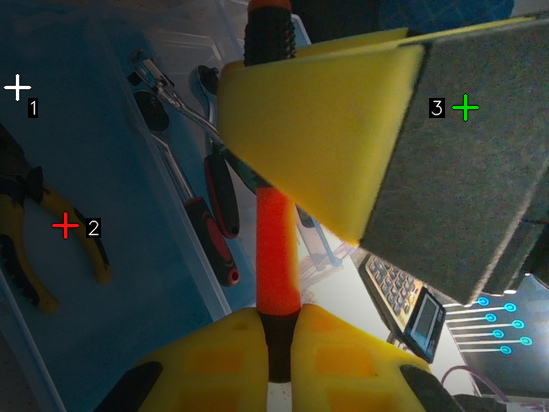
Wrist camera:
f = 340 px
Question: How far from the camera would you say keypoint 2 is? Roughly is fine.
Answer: From where the picture was taken, keypoint 2 is about 24 centimeters away.

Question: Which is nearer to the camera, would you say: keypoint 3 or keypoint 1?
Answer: Checking keypoint 3 against keypoint 1, the one with less depth is keypoint 3.

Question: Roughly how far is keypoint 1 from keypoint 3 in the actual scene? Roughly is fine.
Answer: The Euclidean distance from keypoint 1 to keypoint 3 measures 31 centimeters.

